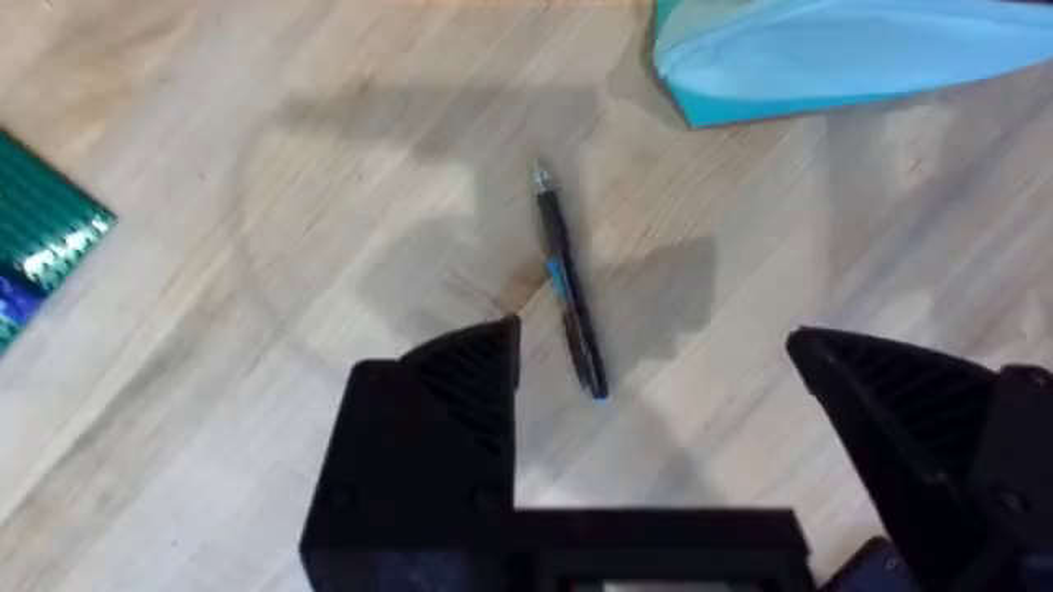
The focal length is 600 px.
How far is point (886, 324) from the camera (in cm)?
37.7
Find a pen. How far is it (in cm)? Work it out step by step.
Location: (568, 296)
Endpoints: (535, 167), (597, 399)
Size in pixels = sqrt((597 - 535)^2 + (399 - 167)^2) = 240 px
True size ≈ 13.9 cm
Distance = focal length * true size / size in pixels = 600 * 13.9 / 240 = 34.8 cm
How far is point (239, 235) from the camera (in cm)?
32.6
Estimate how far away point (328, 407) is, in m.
0.346
